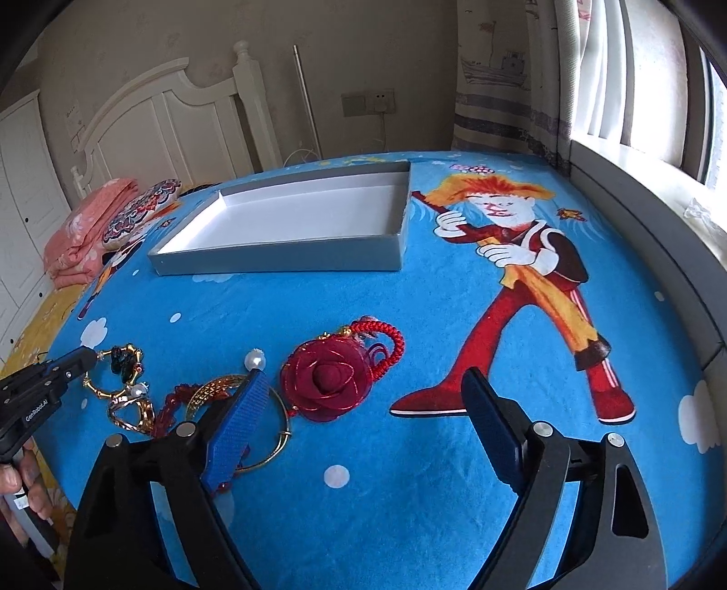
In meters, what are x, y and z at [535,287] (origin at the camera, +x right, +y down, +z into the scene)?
(0.127, -0.010, 0.181)

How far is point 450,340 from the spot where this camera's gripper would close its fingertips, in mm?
62

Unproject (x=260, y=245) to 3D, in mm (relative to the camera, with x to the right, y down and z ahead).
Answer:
(-88, -46, 220)

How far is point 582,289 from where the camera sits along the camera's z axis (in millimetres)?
170

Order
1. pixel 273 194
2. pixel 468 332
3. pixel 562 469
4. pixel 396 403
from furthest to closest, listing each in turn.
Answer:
pixel 273 194
pixel 468 332
pixel 396 403
pixel 562 469

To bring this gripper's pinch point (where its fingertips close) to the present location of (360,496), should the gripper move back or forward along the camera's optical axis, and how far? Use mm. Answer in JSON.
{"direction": "back", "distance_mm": 21}

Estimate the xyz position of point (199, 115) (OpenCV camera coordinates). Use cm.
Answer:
(-64.4, -71.8, 76.9)

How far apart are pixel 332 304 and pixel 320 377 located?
3.08 inches

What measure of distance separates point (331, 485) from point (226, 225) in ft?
1.09

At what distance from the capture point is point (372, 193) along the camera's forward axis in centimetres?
31.5

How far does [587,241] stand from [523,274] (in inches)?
4.25

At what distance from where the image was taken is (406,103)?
2.484 feet

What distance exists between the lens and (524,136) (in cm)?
48.6

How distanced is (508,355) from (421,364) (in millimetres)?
53

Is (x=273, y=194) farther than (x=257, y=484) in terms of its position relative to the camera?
Yes

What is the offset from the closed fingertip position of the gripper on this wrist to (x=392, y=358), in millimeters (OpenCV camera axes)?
(14, -5, 18)

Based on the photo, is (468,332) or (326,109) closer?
(468,332)

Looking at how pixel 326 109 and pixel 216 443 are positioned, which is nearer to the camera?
pixel 216 443

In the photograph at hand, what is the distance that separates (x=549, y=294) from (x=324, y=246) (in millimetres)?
174

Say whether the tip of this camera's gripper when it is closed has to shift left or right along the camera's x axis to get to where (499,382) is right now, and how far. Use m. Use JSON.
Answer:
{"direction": "right", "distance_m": 0.073}

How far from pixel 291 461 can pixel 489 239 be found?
0.741 feet

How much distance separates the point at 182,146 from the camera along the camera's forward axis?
2.840 ft

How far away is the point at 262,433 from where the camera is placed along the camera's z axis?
0.14m

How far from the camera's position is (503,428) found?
7.1 cm

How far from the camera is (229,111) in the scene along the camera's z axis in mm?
768

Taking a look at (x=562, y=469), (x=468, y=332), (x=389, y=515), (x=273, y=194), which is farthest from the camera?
(x=273, y=194)

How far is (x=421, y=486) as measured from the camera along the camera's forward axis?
0.351ft
